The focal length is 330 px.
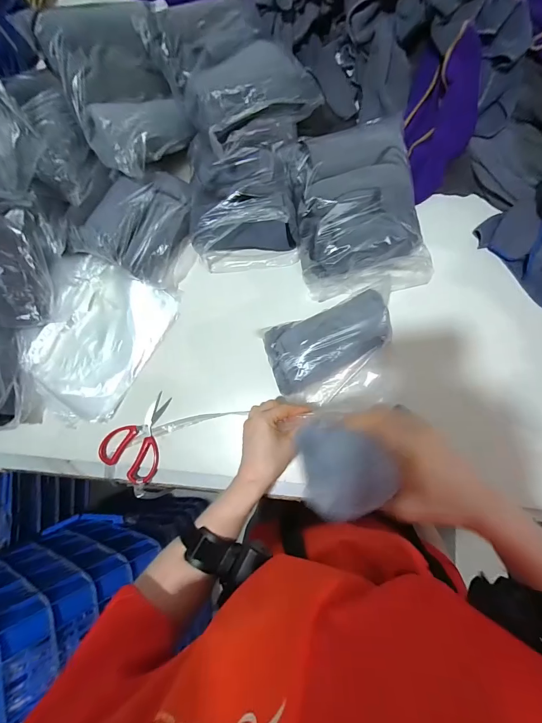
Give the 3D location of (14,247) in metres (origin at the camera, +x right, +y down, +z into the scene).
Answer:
(-0.366, -0.163, 0.467)

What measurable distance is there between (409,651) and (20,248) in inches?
24.65

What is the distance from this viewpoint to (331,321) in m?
0.445

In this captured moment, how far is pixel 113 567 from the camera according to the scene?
75.0cm

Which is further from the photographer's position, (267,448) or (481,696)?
(267,448)

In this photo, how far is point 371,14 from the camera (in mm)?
470

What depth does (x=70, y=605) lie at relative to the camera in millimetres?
665

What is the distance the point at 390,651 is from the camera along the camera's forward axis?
0.217 meters

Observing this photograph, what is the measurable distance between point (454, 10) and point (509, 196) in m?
0.245

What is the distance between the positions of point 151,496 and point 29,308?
0.354 meters

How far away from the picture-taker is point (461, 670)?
0.208 metres

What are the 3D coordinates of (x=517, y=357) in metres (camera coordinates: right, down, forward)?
(0.365, -0.005, 0.484)

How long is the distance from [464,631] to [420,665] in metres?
0.050

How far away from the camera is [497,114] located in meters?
0.473

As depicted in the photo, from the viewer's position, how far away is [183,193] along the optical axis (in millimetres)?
517

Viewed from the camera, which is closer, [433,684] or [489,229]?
[433,684]

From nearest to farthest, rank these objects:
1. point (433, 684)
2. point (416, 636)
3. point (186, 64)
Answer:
point (433, 684) → point (416, 636) → point (186, 64)

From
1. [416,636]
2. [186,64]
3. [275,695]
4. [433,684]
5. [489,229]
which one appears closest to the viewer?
[275,695]

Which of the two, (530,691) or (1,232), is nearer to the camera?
(530,691)

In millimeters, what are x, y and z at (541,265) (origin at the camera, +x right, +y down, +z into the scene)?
(387, -137, 468)

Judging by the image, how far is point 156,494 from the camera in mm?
541

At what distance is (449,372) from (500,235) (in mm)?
222

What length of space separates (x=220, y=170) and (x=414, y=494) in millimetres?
487
